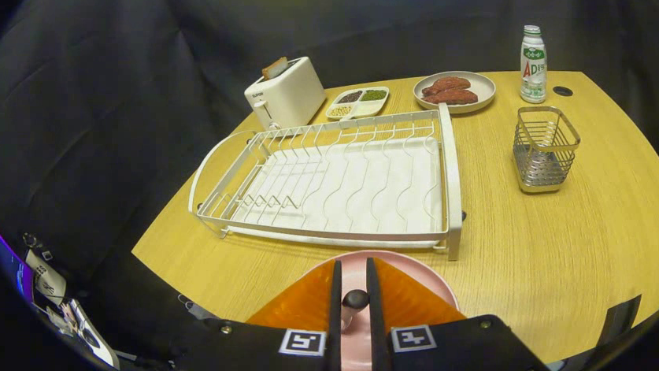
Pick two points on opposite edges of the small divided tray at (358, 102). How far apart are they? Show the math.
True size: about 15.8 cm
Opposite edges: (328, 107), (388, 99)
Size in pixels = sqrt((388 - 328)^2 + (107 - 99)^2) = 61 px
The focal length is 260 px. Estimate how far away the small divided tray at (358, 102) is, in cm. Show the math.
Distance from the camera = focal length * true size / size in pixels = 260 * 15.8 / 61 = 67.3 cm
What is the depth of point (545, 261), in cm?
20.3
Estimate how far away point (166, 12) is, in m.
0.657
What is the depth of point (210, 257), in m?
0.358
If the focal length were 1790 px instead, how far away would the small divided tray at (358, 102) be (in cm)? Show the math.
Distance from the camera = focal length * true size / size in pixels = 1790 * 15.8 / 61 = 463.6 cm
